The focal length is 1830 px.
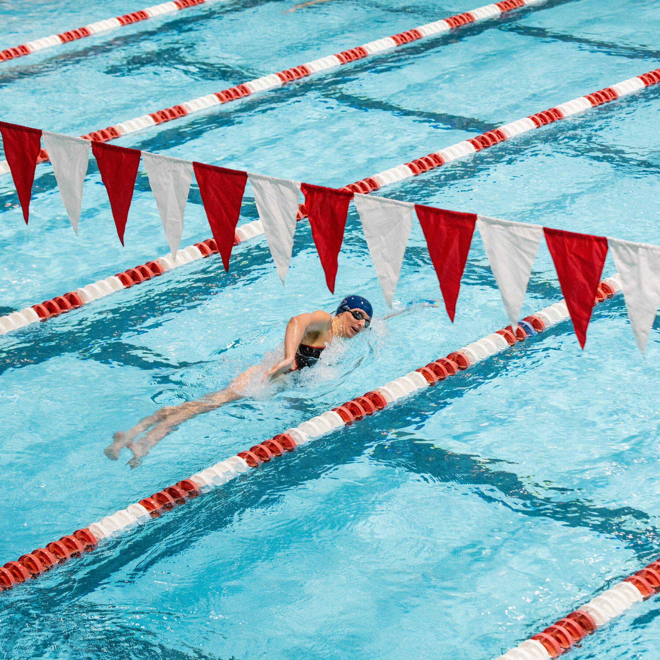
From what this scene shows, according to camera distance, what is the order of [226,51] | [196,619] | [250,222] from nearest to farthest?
[196,619] < [250,222] < [226,51]

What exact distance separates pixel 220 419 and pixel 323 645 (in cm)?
266

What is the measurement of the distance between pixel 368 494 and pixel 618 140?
7064 mm

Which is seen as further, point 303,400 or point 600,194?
point 600,194

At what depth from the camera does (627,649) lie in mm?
6582

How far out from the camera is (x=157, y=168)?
8.38m

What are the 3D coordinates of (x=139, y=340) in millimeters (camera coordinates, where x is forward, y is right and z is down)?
(10703, -1110, 59)

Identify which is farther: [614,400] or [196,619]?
[614,400]

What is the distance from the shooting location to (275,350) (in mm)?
9953

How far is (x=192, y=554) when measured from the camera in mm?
7738

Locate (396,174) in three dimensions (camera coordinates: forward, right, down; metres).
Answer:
(14.01, 0.51, -1.19)

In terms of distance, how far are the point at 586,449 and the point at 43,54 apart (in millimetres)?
11988

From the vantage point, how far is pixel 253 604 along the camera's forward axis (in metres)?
7.25

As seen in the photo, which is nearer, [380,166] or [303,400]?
[303,400]

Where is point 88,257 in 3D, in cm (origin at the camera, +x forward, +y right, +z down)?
(1262, -166, -50)

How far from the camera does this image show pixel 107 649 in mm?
6809

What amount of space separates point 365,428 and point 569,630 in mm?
2590

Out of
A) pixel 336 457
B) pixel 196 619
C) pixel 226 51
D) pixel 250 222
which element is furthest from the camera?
pixel 226 51

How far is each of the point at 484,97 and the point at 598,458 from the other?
8.48m

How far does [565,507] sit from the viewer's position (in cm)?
792

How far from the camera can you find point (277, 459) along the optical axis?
28.6 feet

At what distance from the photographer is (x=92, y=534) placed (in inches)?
307

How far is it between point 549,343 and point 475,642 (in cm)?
367
